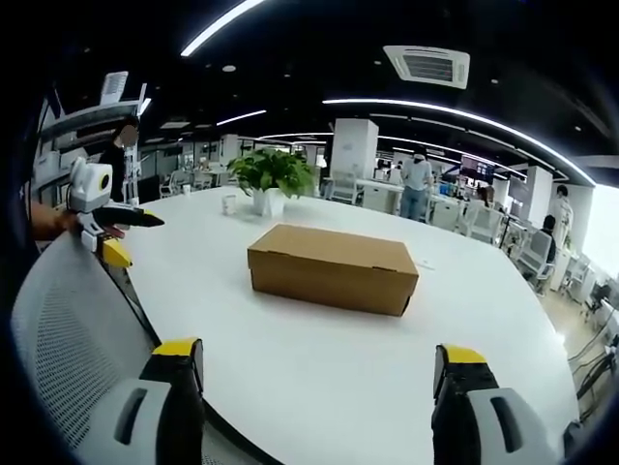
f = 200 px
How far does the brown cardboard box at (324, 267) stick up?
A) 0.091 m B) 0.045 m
A
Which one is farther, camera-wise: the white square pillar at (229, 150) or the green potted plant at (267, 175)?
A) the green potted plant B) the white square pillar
B
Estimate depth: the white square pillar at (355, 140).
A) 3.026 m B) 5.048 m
B
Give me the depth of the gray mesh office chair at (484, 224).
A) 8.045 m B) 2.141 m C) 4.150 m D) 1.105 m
B
